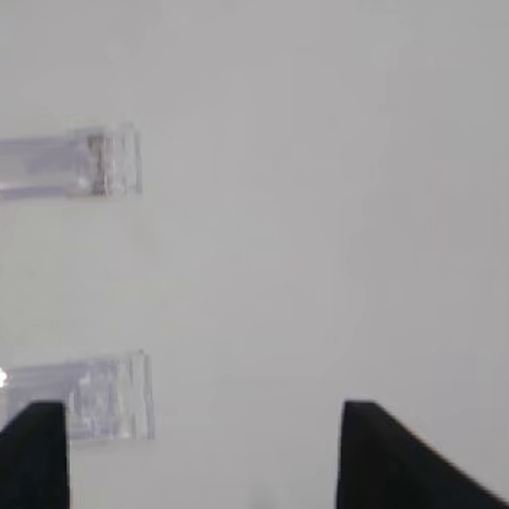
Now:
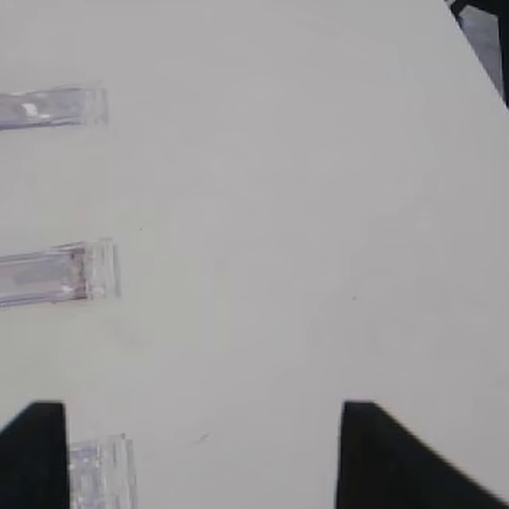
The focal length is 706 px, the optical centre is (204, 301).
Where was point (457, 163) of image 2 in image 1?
out of view
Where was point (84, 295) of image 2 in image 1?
[102, 190]
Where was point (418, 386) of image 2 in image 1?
[460, 315]
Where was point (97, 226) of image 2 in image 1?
[119, 110]
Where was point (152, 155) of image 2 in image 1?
[183, 26]
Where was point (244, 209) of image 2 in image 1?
[284, 98]
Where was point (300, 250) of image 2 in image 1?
[344, 150]
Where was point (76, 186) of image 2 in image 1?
[95, 59]
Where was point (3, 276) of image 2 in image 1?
[14, 162]
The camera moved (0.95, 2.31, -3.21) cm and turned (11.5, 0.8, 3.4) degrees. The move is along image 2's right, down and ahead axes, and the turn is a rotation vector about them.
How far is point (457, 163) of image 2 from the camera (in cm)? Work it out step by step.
Match in image 1: out of view, so can't triangulate
Depth by eye ≈ 46.1 cm
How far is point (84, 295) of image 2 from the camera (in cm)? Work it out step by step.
Match in image 1: (102, 190)
Lens distortion: small
With the camera's turn undone = (102, 190) rotated by (-11.5, -0.8, -3.4) degrees = (91, 339)
Disparity in y = 339 − 295 = 44 px
Pixels from centre = 339 − 301 = 38 px
Depth = (focal length × move down − pixels from centre × move ahead) ÷ disparity = (706 × 2.31 − 38 × (-3.21)) ÷ 44 = (1630.86 − (-121.98)) ÷ 44 = 1752.84 ÷ 44 = 39.8 cm
